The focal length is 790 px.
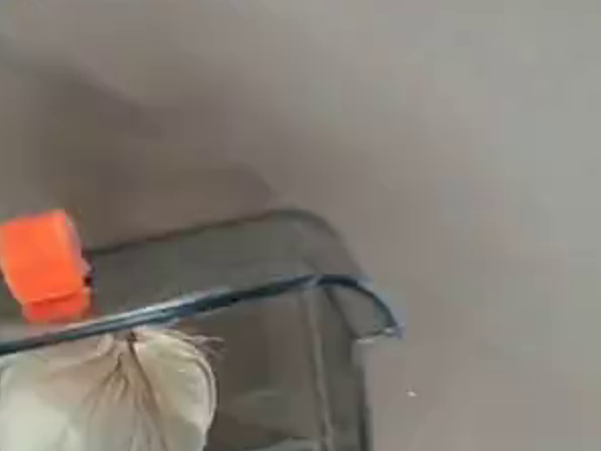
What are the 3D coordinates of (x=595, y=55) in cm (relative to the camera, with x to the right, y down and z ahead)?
(8.2, -4.7, 24.1)

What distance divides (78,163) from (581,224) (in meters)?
0.158

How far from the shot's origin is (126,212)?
9.14 inches

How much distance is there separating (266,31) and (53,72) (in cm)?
5.9

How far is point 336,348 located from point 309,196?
0.183ft

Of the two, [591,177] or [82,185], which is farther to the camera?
[591,177]

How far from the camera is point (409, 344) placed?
271mm

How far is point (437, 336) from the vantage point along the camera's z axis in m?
0.271

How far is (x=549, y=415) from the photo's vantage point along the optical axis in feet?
0.965

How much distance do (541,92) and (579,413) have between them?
124 mm

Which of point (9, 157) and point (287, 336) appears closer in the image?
point (9, 157)

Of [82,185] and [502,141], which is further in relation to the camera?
[502,141]

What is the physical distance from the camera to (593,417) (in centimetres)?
29.8

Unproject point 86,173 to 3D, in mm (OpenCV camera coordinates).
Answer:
(-62, -15, 225)

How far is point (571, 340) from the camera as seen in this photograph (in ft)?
0.925

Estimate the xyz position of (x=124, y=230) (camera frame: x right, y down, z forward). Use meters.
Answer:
(-0.053, 0.001, 0.234)

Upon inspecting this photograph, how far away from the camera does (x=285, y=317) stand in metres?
0.257

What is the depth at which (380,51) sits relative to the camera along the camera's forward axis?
22.9 centimetres

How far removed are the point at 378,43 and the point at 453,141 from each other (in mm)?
38

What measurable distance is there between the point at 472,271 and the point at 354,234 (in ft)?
0.139

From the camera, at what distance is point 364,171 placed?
0.242 meters
